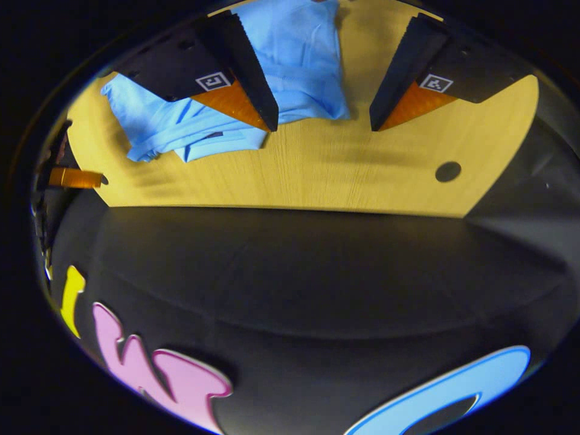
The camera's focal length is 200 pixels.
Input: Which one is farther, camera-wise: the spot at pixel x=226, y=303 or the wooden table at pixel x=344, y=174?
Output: the wooden table at pixel x=344, y=174
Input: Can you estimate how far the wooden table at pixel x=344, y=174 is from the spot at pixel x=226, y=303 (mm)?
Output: 258 millimetres
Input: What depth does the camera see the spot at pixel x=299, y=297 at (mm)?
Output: 199 millimetres
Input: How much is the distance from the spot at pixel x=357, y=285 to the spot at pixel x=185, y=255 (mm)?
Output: 246 millimetres
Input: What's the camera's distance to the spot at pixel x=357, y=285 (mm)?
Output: 202 millimetres
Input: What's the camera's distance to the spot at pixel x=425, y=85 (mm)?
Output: 52 millimetres
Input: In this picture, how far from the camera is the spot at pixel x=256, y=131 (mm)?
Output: 229 millimetres
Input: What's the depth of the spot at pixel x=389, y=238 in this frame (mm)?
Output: 260 millimetres
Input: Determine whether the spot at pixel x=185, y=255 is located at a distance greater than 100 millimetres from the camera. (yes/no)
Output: yes
